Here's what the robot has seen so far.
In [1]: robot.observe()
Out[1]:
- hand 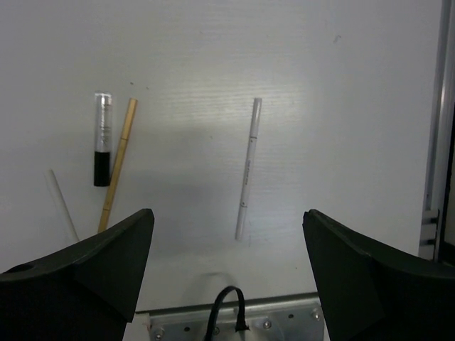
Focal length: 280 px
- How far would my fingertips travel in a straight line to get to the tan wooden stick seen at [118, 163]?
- 167 millimetres
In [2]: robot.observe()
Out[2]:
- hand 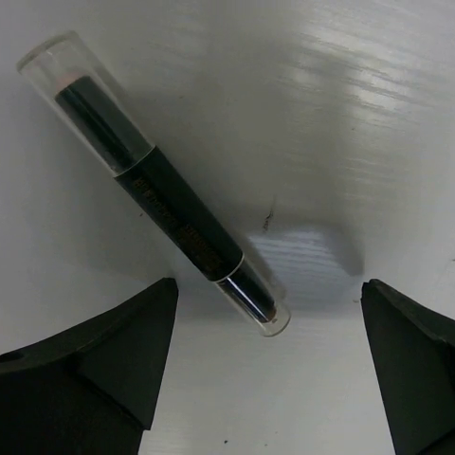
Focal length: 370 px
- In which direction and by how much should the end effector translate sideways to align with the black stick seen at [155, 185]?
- left: 35 millimetres
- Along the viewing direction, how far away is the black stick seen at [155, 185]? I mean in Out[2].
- 117 millimetres
